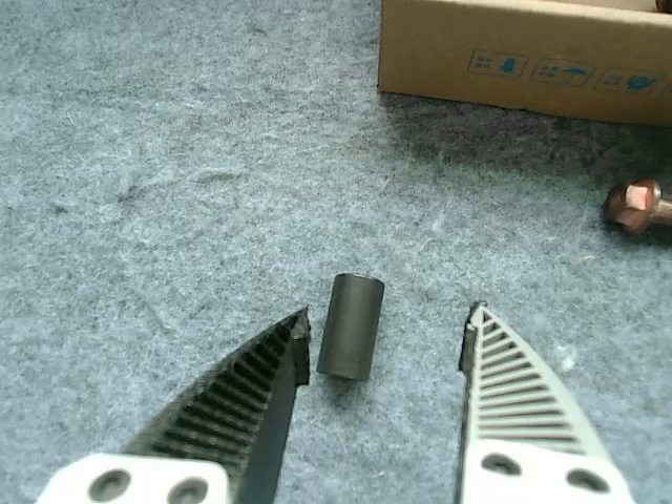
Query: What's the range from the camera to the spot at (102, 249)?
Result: Approximately 18.3cm
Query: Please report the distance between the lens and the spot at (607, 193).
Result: Approximately 17.6cm
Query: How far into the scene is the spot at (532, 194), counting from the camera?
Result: Approximately 18.0cm
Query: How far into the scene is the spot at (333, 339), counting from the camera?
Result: Approximately 15.4cm
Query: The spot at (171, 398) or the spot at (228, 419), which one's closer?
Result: The spot at (228, 419)
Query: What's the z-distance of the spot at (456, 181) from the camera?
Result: Approximately 18.3cm
